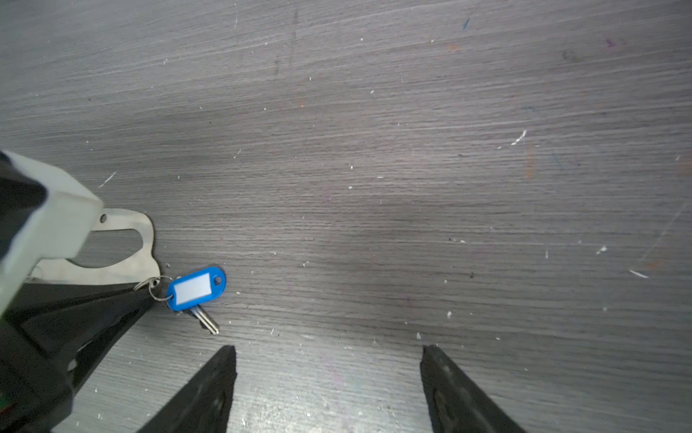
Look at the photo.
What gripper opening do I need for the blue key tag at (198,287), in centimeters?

It's about 2.2 cm across.

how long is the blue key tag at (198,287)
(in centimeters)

close to 4.3 cm

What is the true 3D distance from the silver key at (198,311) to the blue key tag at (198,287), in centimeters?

roughly 1.7 cm

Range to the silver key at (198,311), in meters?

Roughly 0.180 m from the viewpoint.

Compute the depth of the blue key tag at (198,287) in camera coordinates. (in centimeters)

Roughly 17.9 cm.

